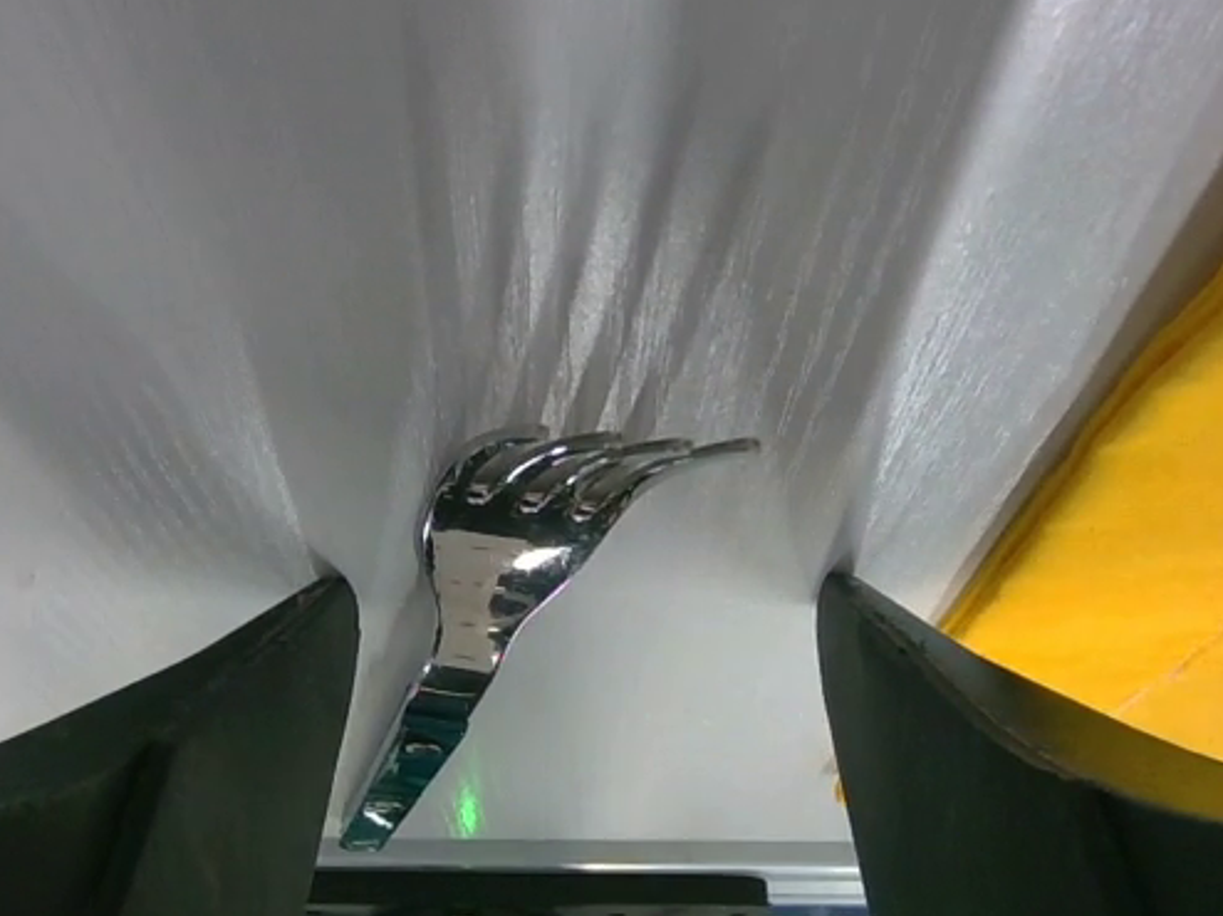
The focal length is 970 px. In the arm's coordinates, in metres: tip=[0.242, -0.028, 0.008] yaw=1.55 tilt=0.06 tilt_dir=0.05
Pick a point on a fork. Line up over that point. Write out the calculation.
Fork: at (516, 538)
Spot straight below the gripper: (583, 601)
Gap right in the picture ≈ -0.008 m
Gap up in the picture ≈ 0.023 m
Picture right, in the arm's axes = (cos(yaw), sin(yaw)) = (cos(1.55), sin(1.55)) = (0.021, 1.000)
Picture up, in the arm's axes = (-sin(yaw), cos(yaw)) = (-1.000, 0.021)
Move = gap right * picture right + gap up * picture up = -0.008 * (0.021, 1.000) + 0.023 * (-1.000, 0.021) = (-0.023, -0.008) m
Goal = tip + move = (0.242, -0.028) + (-0.023, -0.008) = (0.219, -0.036) m
Length of the move = sqrt((-0.023)^2 + (-0.008)^2) = 0.024 m
Lined up already (within 0.02 m)? 0.024 >= 0.02, so no
